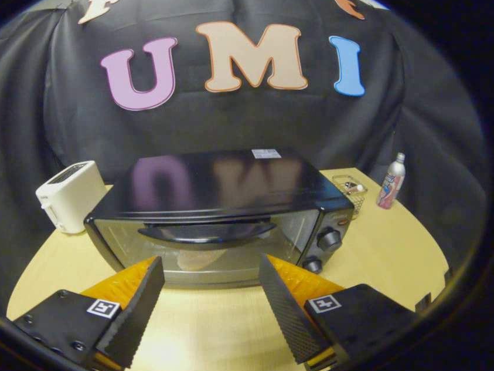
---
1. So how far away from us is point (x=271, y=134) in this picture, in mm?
Approximately 671 millimeters.
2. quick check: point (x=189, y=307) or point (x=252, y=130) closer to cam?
Point (x=189, y=307).
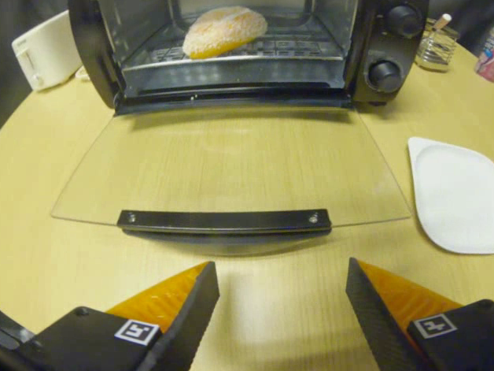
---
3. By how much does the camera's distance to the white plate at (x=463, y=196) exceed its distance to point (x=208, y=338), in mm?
by 40 millimeters
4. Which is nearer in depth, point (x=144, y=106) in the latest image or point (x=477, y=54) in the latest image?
I'd say point (x=144, y=106) in the latest image.
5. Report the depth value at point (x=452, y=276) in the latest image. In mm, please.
Looks like 157 millimeters.
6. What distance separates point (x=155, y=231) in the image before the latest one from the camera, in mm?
Estimated at 174 millimeters.
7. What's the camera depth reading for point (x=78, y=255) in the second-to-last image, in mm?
Its depth is about 285 millimeters.
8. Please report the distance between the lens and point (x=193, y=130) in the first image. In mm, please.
Looks like 625 millimeters.
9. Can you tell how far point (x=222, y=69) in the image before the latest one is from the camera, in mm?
About 516 millimeters from the camera.
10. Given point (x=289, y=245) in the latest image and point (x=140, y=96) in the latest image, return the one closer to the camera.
Closer: point (x=289, y=245) in the latest image
